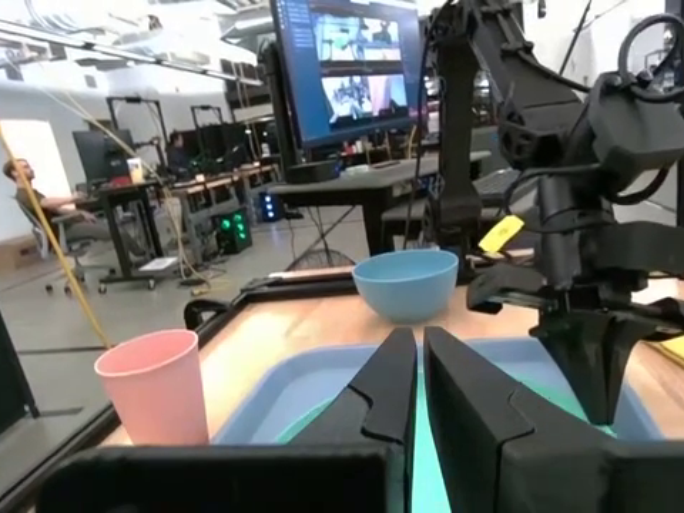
Estimate the distance that separates the table at [284, 331] and pixel [319, 188]. Tell me briefly. Answer: Roughly 64 centimeters.
Work out how far pixel [232, 195] is from the camera's viewpoint. Tell me briefly. Answer: Close to 519 centimeters.
Let me know the depth of the table at [284, 331]. Tell me briefly. Answer: Roughly 71 centimeters from the viewpoint.
